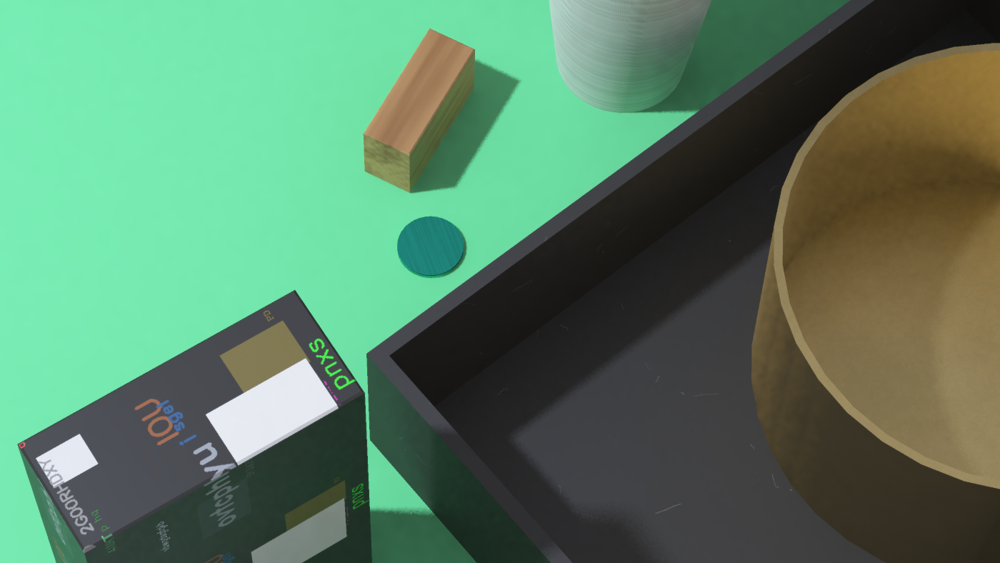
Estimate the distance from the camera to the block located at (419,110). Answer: about 105.0 cm
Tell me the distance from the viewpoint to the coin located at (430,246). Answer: about 105.7 cm
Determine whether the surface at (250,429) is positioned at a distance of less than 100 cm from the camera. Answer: yes
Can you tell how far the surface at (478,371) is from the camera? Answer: about 103.1 cm
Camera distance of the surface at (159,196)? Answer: about 106.6 cm
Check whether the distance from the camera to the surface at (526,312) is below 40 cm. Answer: no
